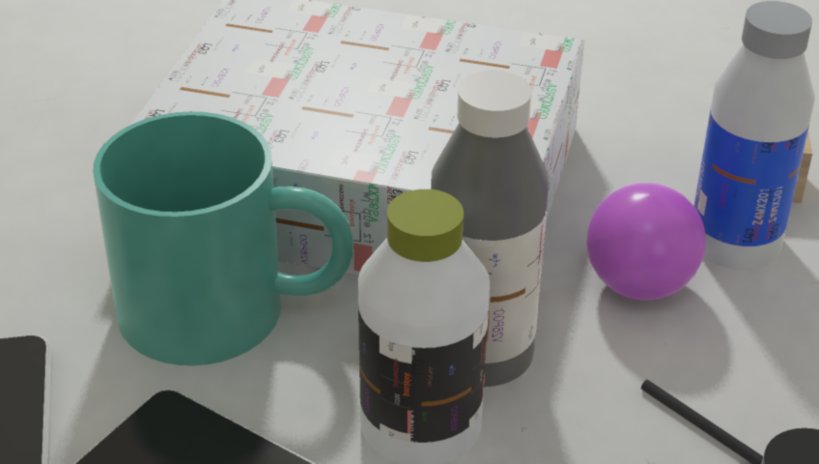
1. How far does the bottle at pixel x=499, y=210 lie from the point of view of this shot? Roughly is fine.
59 centimeters
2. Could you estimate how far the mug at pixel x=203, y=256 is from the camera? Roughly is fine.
62 centimeters
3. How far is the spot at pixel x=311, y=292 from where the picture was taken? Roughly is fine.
67 centimeters
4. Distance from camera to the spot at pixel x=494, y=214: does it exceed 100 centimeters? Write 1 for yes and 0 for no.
0
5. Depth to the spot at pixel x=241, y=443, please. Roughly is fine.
61 centimeters
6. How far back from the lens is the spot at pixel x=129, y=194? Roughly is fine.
67 centimeters
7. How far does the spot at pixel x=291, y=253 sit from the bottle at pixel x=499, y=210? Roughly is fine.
16 centimeters
